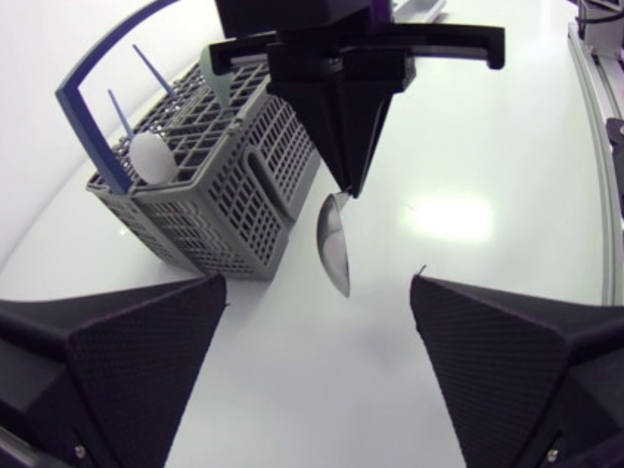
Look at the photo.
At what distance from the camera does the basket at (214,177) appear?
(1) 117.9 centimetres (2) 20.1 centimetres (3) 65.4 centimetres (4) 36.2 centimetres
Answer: 2
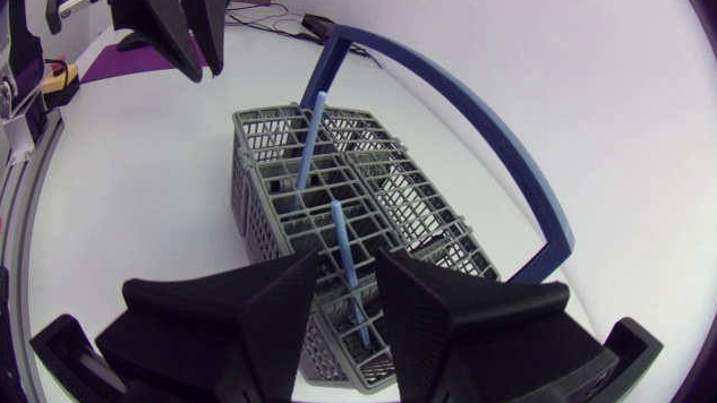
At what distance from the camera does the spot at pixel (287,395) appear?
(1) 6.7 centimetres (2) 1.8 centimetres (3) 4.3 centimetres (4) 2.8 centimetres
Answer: 1
